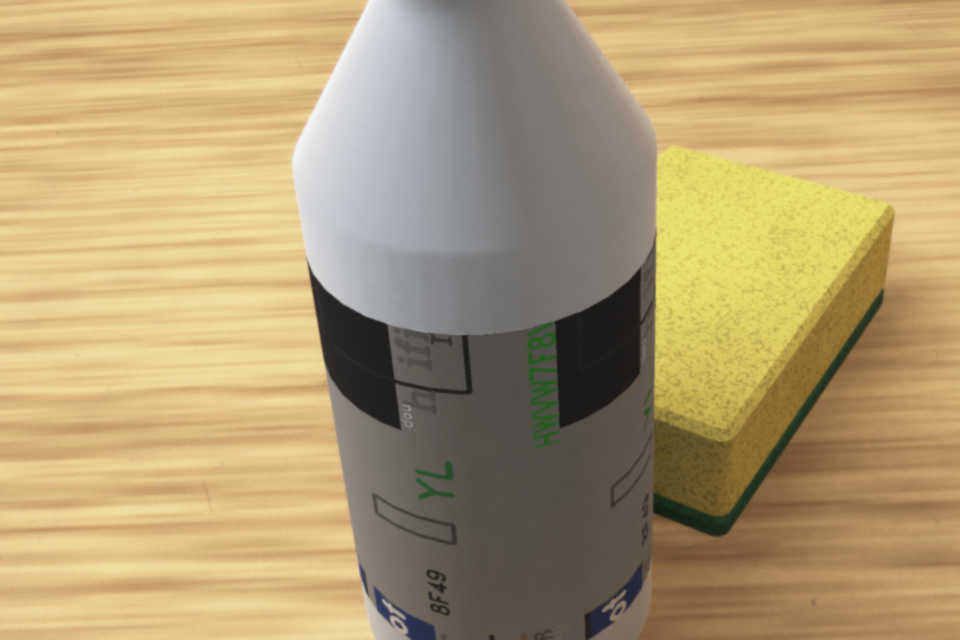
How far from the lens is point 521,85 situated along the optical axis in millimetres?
239

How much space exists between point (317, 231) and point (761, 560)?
0.147 m

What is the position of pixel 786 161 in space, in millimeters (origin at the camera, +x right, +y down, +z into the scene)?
(99, -51, 475)

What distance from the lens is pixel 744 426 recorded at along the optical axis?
33.5 centimetres

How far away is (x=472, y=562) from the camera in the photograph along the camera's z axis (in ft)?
0.945

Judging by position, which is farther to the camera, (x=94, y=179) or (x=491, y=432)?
(x=94, y=179)

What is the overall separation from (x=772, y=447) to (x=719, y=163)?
0.093m

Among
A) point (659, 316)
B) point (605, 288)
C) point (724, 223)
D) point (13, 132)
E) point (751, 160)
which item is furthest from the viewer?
point (13, 132)

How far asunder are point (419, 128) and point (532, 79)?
20 mm

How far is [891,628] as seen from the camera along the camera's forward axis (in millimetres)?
326

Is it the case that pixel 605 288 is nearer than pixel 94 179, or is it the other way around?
pixel 605 288

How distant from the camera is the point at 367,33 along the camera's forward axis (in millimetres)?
246

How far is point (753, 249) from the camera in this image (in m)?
0.382

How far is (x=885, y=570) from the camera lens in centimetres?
33.9

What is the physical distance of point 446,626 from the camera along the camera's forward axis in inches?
11.93

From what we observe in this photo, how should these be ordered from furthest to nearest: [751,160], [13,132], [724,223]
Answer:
[13,132]
[751,160]
[724,223]

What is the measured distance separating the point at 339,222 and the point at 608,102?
0.050 m

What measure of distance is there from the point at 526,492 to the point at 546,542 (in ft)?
0.050

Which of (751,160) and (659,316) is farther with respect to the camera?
(751,160)

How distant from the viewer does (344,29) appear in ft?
1.860

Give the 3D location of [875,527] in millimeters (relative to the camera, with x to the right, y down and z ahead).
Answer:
(94, 49, 349)

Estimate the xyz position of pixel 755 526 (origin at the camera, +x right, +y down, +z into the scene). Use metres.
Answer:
(0.066, 0.049, 0.352)

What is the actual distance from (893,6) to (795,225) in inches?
7.95
